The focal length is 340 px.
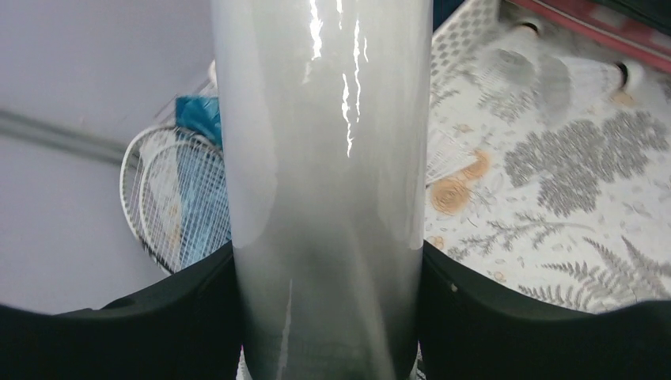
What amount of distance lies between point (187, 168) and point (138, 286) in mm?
182

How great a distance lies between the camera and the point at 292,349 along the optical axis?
95 millimetres

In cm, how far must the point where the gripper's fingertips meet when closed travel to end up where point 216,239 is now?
32.1

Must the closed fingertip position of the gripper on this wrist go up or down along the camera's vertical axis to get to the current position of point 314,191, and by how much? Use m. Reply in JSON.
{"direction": "up", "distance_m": 0.019}

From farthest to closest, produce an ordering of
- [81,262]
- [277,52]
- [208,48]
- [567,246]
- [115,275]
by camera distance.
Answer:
[208,48] → [115,275] → [81,262] → [567,246] → [277,52]

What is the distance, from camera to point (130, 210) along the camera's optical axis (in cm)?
49.7

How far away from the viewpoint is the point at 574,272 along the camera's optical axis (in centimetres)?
30.5

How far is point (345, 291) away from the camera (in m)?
0.089

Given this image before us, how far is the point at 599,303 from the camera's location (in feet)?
0.962

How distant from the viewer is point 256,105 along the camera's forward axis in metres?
0.081

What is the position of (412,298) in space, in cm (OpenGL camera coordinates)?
(2.3, -3.2, -10.3)

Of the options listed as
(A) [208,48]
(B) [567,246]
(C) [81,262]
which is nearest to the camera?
(B) [567,246]

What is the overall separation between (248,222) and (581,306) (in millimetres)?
330

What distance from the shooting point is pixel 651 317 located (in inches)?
1.44

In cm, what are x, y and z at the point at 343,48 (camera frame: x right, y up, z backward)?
(0.1, 3.2, -7.5)

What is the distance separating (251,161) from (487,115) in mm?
340

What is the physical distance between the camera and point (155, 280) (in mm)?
497

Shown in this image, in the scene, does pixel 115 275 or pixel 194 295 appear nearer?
pixel 194 295

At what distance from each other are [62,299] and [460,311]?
46.0 centimetres

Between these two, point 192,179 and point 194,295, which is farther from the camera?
point 192,179

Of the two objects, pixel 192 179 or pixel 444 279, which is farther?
pixel 192 179

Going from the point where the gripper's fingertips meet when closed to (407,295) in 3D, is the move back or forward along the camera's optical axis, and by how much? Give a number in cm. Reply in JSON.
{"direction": "back", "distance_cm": 4.9}

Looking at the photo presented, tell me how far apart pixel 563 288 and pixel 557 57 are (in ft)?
0.683

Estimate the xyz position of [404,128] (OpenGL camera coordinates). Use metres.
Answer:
(0.017, 0.016, -0.086)

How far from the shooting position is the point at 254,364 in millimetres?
104

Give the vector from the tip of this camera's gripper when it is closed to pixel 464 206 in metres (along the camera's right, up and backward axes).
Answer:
(0.135, 0.006, -0.205)

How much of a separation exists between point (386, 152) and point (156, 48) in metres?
0.509
